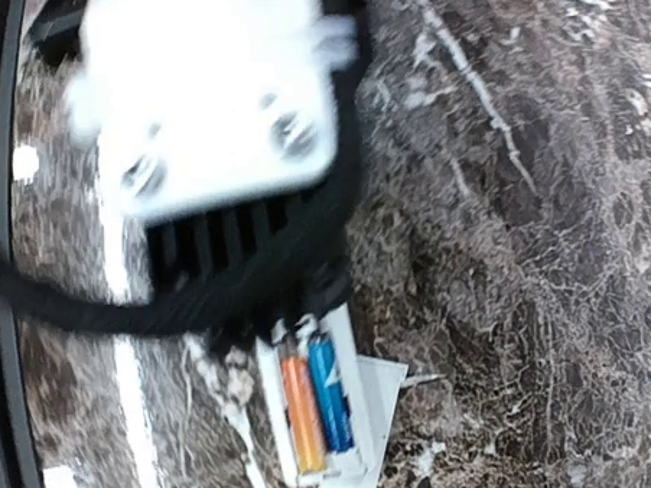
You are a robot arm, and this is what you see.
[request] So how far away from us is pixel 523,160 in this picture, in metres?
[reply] Around 0.221 metres.
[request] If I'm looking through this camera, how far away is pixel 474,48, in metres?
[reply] It's about 0.230 metres away.
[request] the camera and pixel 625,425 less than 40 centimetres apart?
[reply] yes
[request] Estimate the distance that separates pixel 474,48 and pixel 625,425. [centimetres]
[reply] Estimated: 20.3 centimetres.
